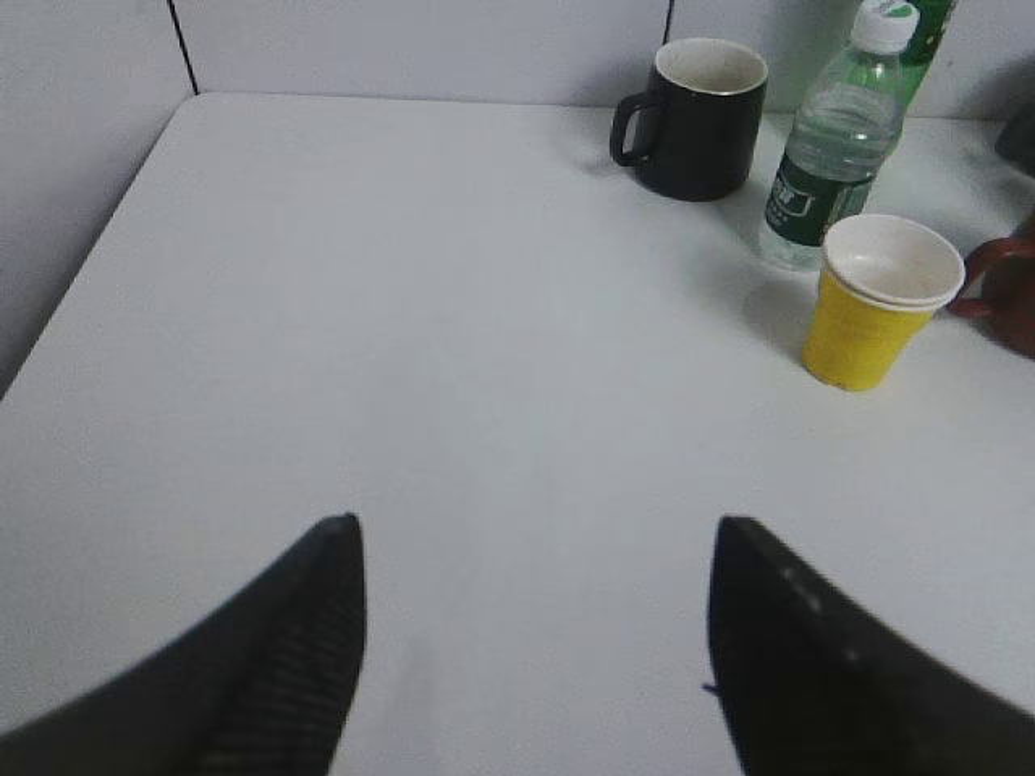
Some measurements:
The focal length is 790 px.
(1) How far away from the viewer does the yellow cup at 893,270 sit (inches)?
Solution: about 17.9 inches
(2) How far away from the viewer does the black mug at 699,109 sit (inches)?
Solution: about 21.3 inches
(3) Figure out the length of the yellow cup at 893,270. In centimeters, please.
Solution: about 9.7 centimeters
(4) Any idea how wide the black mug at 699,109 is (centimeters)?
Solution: about 10.3 centimeters
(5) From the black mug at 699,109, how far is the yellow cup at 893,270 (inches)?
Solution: about 6.8 inches
